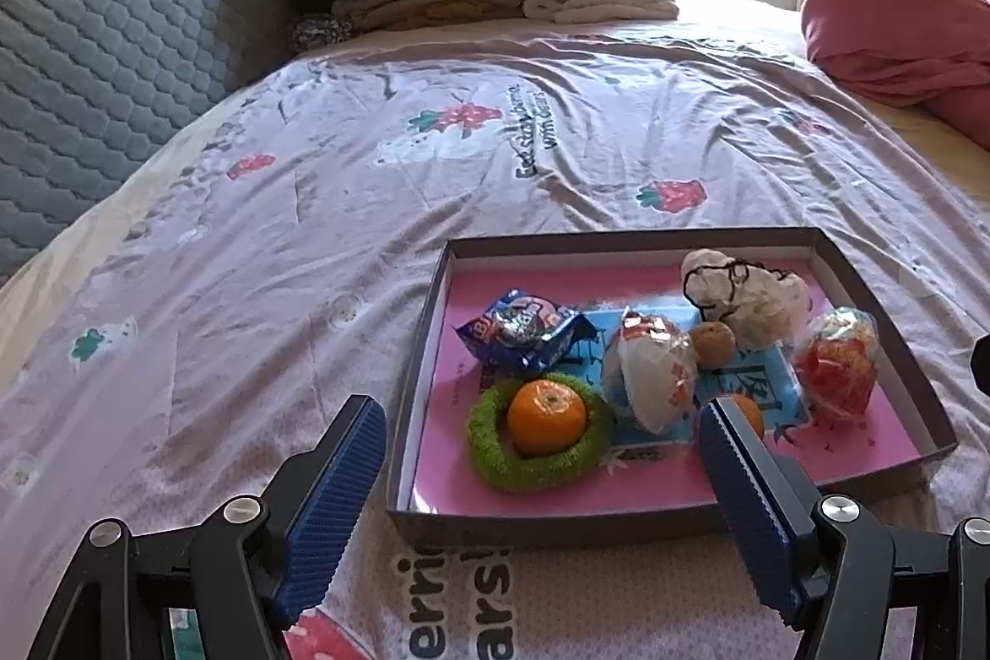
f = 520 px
**Question:** Pulling the red wrapped egg at pixel (x=839, y=368) toward the side edge of the photo it's farthest from: left or right?
a. right b. left
**Answer:** b. left

**Question:** Sweeping the blue snack packet at pixel (x=522, y=334) closer to the walnut: fingers go on which side of the blue snack packet at pixel (x=522, y=334), right or left, in the camera view?
a. left b. right
**Answer:** a. left

**Question:** If the red wrapped egg at pixel (x=839, y=368) started tipping sideways toward the orange at pixel (x=545, y=419), which side of the red wrapped egg at pixel (x=839, y=368), right or left as the camera sees it, would need a brace?
a. left b. right
**Answer:** a. left

**Question:** Would a small pan to the left move the walnut closer to the edge of the picture?
a. yes b. no
**Answer:** a. yes

